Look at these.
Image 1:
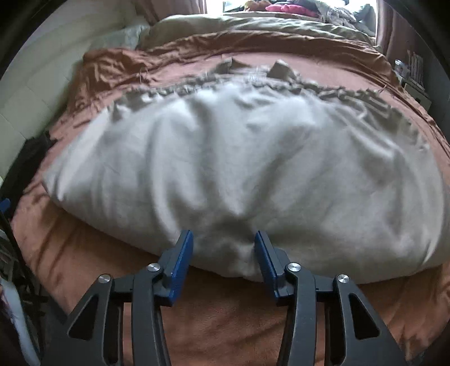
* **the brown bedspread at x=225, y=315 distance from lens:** 12.9 centimeters.
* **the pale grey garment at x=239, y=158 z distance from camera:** 13.8 centimeters.
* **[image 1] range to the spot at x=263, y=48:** 52.2 centimeters.
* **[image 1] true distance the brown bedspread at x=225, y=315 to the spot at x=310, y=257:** 9.1 centimeters.
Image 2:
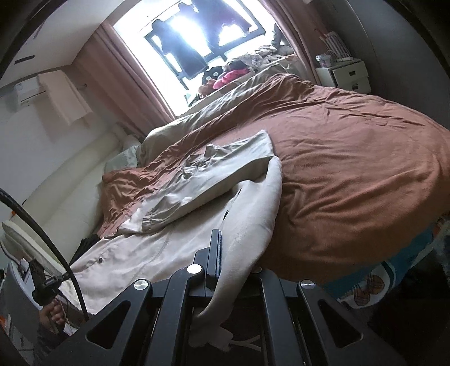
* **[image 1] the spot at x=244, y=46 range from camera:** 53.9 centimeters.
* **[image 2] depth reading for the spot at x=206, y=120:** 120.2 centimeters.
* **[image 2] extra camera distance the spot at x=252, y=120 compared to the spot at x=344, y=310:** 77.3 centimeters.
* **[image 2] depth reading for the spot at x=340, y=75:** 96.3 centimeters.
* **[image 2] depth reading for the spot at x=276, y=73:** 97.6 centimeters.
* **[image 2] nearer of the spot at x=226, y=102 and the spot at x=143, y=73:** The spot at x=226, y=102.
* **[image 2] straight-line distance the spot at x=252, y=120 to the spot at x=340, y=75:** 99.2 centimeters.
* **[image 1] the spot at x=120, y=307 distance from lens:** 6.0 centimeters.
